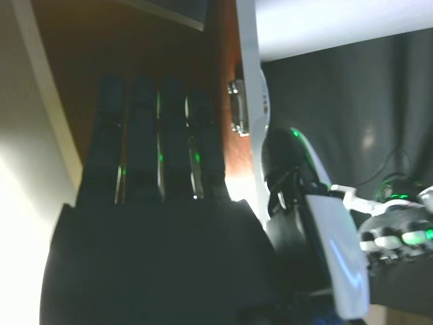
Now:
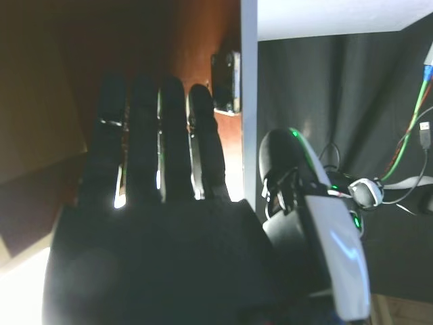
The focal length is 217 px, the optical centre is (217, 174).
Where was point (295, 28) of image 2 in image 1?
[350, 35]
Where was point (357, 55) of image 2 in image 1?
[424, 53]
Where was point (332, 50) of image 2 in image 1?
[393, 51]
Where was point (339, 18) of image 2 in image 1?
[398, 18]
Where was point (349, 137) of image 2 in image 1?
[420, 142]
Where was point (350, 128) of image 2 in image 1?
[421, 132]
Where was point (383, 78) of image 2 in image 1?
out of view
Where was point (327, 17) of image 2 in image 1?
[385, 19]
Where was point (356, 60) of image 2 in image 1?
[423, 58]
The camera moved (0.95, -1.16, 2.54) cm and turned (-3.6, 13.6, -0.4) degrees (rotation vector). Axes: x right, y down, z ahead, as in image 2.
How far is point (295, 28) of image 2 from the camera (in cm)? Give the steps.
In image 1: (350, 35)
Lens distortion: too large to triangulate
Estimated depth ≈ 46.4 cm
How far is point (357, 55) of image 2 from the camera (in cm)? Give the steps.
In image 1: (424, 53)
Lens distortion: too large to triangulate
Estimated depth ≈ 62.0 cm
